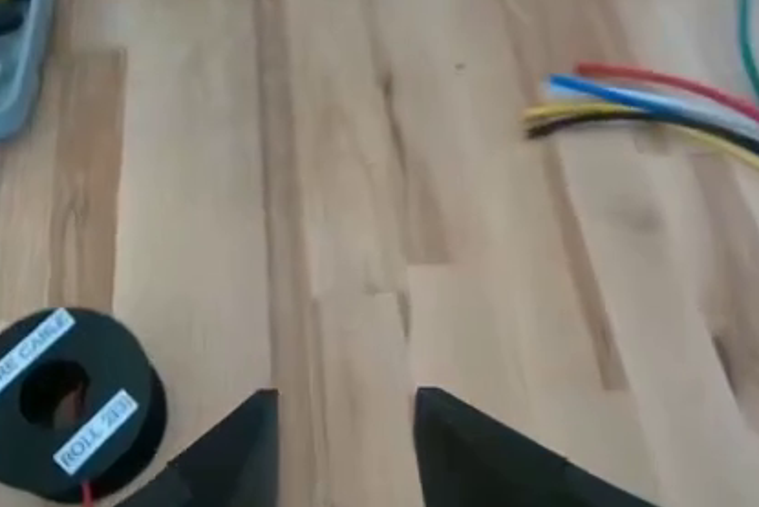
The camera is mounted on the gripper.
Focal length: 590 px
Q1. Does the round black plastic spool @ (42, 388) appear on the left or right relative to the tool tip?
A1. Left.

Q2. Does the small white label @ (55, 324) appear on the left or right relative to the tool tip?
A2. Left.

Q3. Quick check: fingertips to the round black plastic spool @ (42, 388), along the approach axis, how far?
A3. 98 mm.

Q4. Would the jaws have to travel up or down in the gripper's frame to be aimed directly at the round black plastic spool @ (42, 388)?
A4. Down.

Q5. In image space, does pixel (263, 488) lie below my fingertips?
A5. Yes.

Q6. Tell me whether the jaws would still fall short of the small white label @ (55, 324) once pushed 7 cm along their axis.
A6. Yes.

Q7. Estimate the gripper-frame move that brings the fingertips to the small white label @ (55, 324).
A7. Left by 102 mm / down by 26 mm / forward by 110 mm.

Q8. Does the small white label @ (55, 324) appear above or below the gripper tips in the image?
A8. Above.

